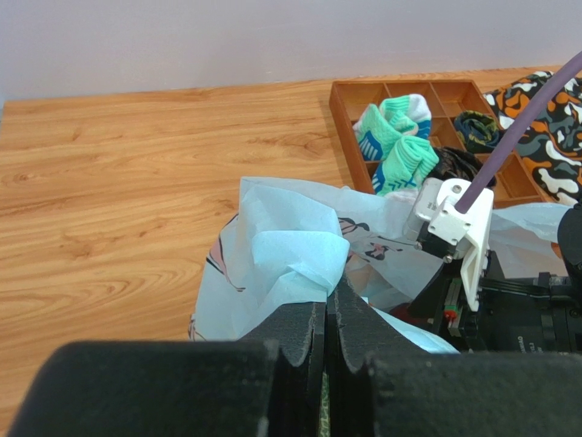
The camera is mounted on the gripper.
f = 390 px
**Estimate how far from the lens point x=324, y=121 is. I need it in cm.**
about 65.0 cm

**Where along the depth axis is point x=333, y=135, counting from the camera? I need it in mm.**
about 634 mm

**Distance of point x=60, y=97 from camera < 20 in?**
nope

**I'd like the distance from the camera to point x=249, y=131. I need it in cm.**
about 62.4 cm

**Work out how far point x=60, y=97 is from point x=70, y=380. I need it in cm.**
about 70.9 cm

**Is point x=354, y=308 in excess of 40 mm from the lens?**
yep

